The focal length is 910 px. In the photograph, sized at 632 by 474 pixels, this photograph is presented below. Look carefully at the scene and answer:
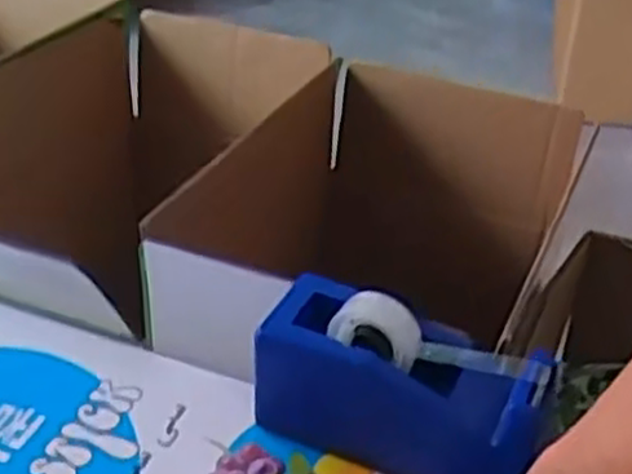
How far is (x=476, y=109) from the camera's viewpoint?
86.2 cm

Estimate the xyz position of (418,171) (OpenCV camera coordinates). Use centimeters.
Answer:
(10.0, -6.4, 88.5)

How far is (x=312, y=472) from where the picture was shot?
1.575ft

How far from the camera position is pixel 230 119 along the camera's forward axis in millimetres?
930

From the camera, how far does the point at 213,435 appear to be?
50.1 centimetres

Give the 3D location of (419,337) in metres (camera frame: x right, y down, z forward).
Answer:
(0.053, 0.051, 0.469)

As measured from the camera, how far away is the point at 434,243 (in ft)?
3.012

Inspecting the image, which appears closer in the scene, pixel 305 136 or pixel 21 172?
pixel 305 136

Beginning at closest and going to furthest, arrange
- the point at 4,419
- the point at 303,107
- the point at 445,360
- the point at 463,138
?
the point at 445,360 < the point at 4,419 < the point at 303,107 < the point at 463,138

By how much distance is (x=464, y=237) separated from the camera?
0.914 meters

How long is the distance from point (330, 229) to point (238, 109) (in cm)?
15.5

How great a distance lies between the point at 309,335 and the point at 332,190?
429mm

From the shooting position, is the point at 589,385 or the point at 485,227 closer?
the point at 589,385

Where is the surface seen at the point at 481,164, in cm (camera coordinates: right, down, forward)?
(16.2, -7.1, 88.9)

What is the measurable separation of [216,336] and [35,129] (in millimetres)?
413

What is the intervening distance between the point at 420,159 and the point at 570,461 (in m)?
0.522

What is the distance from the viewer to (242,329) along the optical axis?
1.852 ft

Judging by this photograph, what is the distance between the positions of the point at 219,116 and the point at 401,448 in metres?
0.528

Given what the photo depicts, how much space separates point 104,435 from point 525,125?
0.545 meters

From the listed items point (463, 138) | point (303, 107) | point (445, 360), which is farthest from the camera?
point (463, 138)

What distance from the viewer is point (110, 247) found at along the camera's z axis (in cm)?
99.4

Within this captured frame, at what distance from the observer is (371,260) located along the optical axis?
36.27 inches
